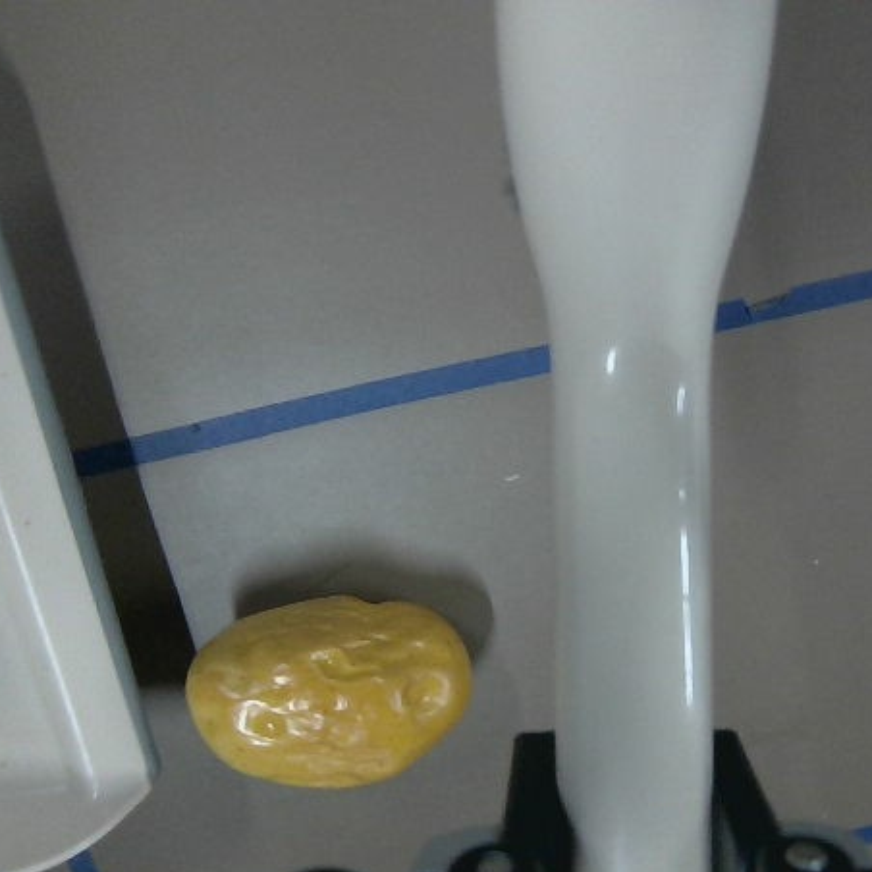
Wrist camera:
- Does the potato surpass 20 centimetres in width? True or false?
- false
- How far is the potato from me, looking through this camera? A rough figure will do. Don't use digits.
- twenty-nine centimetres
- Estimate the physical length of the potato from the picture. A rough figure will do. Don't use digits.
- nine centimetres
